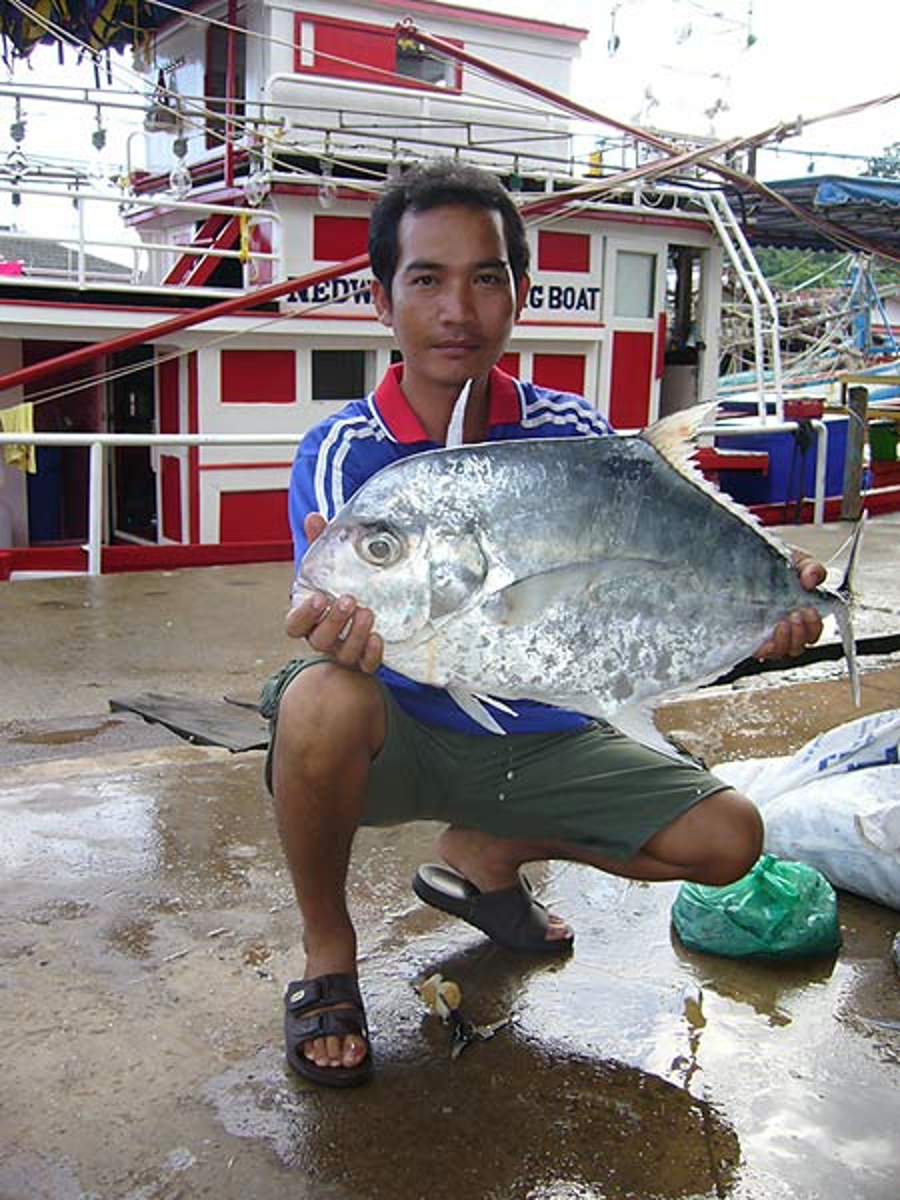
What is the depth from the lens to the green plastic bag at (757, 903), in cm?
226.4
